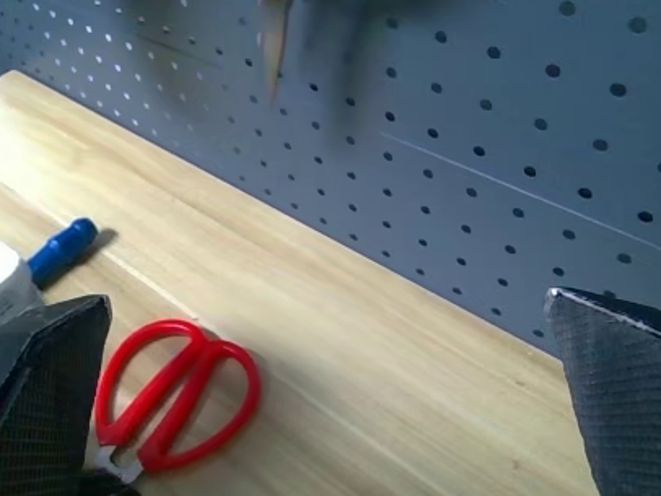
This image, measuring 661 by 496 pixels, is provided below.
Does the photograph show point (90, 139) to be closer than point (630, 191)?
No

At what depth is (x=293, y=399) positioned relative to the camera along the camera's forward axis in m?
0.344

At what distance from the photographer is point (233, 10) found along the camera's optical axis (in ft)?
1.149

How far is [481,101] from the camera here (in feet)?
0.935

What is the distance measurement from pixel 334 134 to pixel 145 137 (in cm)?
21.1

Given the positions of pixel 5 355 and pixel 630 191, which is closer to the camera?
pixel 5 355

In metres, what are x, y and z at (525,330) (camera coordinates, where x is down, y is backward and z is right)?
(0.045, -0.358, 0.106)

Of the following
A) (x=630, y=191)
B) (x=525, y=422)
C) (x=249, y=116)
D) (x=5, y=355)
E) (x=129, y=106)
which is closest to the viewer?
(x=5, y=355)

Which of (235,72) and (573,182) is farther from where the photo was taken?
(235,72)

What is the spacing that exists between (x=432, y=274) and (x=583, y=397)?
27.8 centimetres

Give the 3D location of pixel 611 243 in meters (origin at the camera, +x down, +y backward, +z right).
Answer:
(-0.002, -0.290, 0.122)

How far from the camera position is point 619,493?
87 millimetres

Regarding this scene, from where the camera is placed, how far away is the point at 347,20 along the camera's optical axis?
0.302 meters

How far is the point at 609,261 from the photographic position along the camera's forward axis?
29.8 cm

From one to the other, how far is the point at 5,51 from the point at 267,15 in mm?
428

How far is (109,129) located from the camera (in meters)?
0.522

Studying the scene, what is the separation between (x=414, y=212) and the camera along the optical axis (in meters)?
0.360

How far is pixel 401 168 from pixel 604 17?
135mm

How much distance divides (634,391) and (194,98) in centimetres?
39.2

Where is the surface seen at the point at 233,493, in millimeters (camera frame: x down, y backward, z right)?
(123, -310, -49)

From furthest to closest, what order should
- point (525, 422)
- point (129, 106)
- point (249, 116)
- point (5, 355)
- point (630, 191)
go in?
point (129, 106), point (249, 116), point (525, 422), point (630, 191), point (5, 355)

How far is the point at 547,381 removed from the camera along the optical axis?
1.118ft

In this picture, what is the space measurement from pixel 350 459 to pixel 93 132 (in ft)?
1.164
